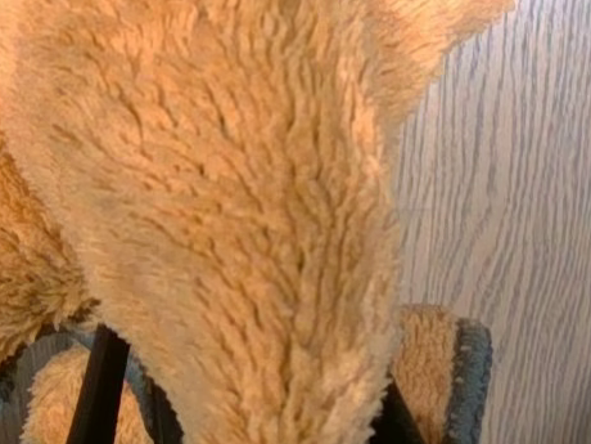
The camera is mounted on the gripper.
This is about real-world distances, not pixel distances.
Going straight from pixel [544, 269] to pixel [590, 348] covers 0.065 m.
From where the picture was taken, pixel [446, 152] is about 0.486 m away.
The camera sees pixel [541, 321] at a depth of 0.532 m.
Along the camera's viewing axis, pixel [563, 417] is 0.559 m out.
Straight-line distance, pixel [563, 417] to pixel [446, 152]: 0.200 m.
